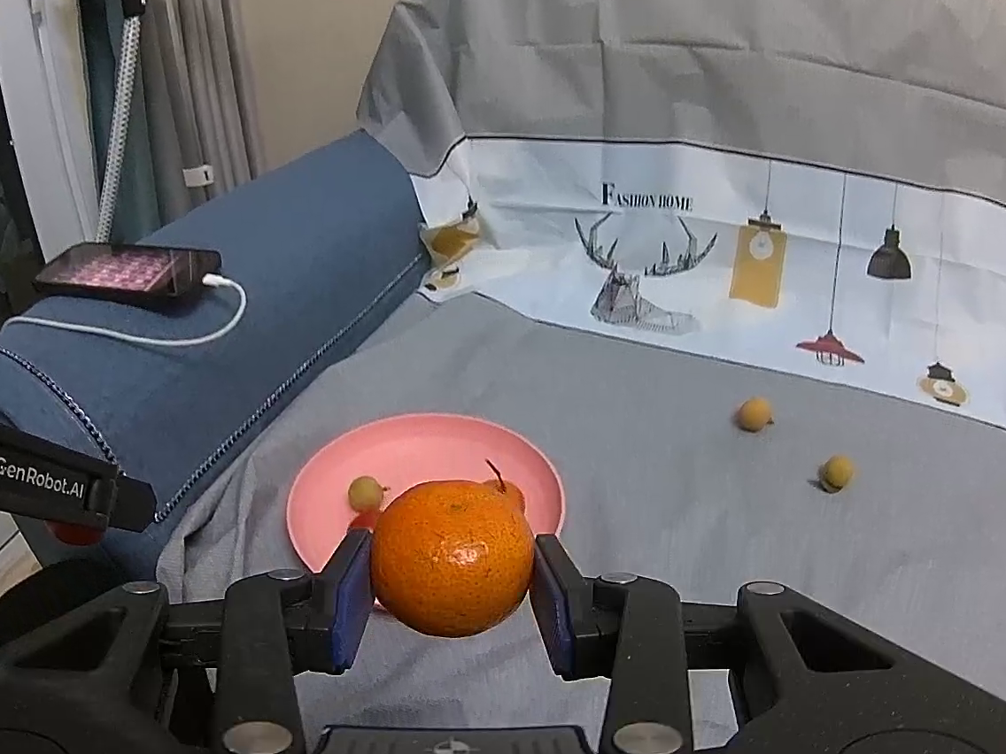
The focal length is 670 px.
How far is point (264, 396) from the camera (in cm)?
55.2
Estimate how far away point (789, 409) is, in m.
0.57
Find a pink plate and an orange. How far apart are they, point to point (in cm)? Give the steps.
Pink plate: at (404, 452), depth ≈ 53.4 cm
Orange: at (452, 548), depth ≈ 12.3 cm
Offset across the image ≈ 4.6 cm
Depth offset = 53.4 - 12.3 = 41.1 cm
Distance = √(offset across the image² + depth offset²) = √(4.6² + 41.1²) = 41.4 cm
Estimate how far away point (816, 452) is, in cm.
51.6
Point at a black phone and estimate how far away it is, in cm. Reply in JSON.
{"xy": [148, 276], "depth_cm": 47.1}
